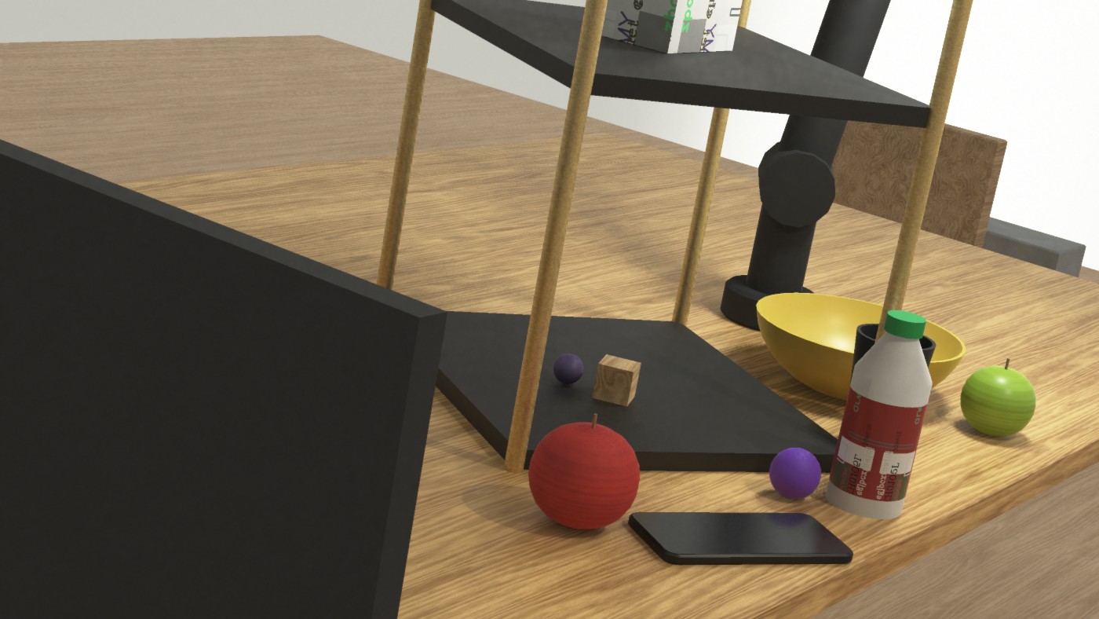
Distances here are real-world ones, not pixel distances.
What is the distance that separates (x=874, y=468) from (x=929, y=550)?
9.1 centimetres

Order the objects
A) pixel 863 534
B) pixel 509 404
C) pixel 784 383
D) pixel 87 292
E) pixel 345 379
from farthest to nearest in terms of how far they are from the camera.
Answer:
pixel 784 383 → pixel 509 404 → pixel 863 534 → pixel 87 292 → pixel 345 379

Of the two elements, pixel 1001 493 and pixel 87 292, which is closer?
pixel 87 292

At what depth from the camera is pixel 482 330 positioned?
1745 millimetres

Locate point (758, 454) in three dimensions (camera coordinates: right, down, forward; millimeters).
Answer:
(166, 115, 1555)

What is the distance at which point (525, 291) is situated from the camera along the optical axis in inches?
76.88

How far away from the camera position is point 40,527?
1.042m

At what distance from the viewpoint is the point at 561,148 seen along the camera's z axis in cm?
140.0

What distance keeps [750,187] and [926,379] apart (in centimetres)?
117.4

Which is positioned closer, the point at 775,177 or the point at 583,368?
the point at 583,368

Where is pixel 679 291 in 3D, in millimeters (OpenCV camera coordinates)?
(124, -17, 1870)

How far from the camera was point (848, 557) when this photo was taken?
1.403 meters

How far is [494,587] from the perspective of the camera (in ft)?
4.141

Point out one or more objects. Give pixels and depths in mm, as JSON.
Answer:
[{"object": "bottle", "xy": [882, 423], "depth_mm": 1482}, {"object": "phone", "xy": [739, 538], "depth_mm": 1395}]

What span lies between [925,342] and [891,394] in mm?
189

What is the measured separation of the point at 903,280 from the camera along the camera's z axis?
5.069 feet

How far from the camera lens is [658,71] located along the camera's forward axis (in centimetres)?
145.3

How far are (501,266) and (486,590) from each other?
80.1 cm
